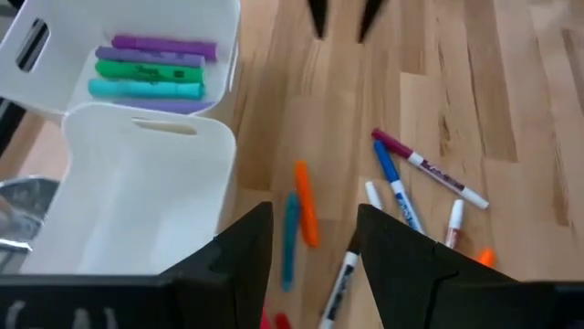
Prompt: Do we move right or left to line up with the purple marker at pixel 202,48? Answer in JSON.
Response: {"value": "left"}

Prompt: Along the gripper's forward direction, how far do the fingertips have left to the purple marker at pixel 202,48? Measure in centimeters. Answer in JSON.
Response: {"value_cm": 26.3}

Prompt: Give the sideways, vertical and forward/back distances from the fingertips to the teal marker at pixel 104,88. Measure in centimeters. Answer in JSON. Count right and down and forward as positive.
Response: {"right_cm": -21.1, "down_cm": -2.8, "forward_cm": 22.1}

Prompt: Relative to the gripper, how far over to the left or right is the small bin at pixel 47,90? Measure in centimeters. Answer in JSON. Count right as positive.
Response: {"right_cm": -25.5}

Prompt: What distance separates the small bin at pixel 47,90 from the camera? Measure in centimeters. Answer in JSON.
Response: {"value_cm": 29.0}

